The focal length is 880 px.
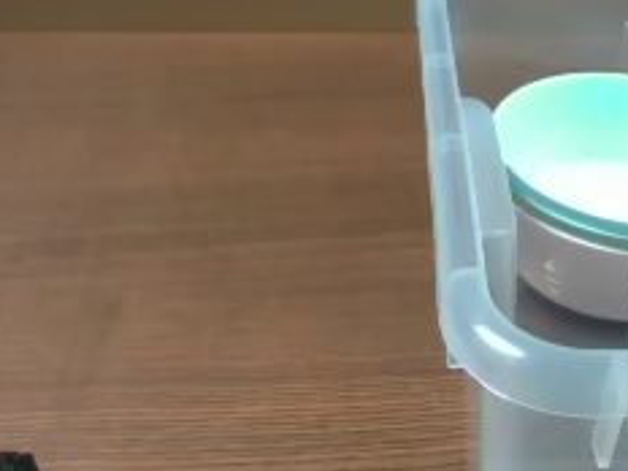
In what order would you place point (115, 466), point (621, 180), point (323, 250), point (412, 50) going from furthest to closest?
point (412, 50)
point (323, 250)
point (621, 180)
point (115, 466)

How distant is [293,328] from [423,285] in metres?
0.061

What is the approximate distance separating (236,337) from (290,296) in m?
0.032

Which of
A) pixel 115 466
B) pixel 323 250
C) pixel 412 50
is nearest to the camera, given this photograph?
pixel 115 466

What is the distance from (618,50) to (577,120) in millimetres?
48

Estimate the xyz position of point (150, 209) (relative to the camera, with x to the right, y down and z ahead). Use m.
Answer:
(-0.076, -0.013, 0.444)

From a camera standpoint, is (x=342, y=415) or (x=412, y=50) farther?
(x=412, y=50)

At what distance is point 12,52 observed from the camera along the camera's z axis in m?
0.597

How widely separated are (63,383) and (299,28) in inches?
13.40

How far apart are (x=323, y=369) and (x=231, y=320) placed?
0.161 ft

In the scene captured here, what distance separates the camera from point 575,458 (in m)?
0.174

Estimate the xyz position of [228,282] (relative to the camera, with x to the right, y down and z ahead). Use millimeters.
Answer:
(-35, 20, 396)

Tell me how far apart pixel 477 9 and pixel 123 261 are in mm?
192

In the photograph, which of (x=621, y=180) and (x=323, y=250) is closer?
(x=621, y=180)

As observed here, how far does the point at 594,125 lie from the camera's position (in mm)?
360

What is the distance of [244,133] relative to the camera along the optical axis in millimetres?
502

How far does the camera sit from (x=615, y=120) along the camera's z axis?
360 millimetres

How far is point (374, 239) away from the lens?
41.6 centimetres

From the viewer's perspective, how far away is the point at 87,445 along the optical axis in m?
0.327

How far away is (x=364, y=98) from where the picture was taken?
531 mm

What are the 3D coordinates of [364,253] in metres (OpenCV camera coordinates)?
(0.024, 0.008, 0.407)

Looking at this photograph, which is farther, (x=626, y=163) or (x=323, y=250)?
(x=323, y=250)

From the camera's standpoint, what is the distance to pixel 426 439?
0.317 m
